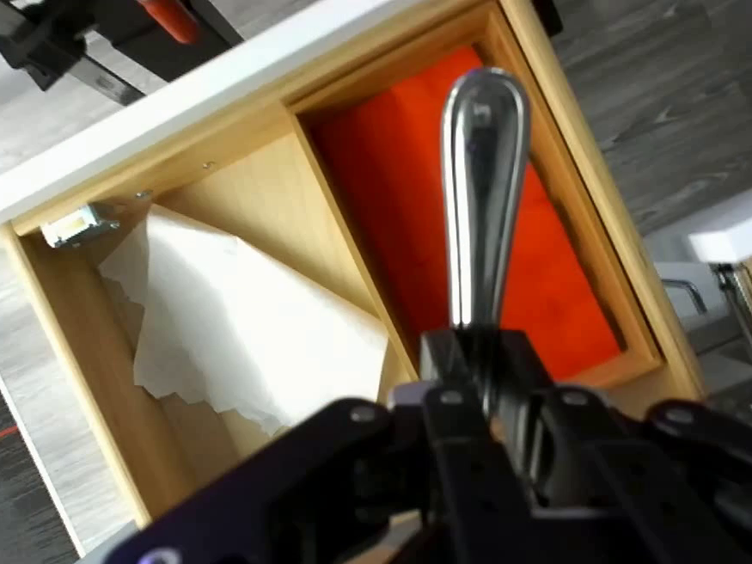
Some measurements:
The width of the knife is 19 millimeters.
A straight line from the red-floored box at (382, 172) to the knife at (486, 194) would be 319 millimeters long.
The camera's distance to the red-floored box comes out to 466 millimeters.
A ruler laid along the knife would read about 64 millimeters.
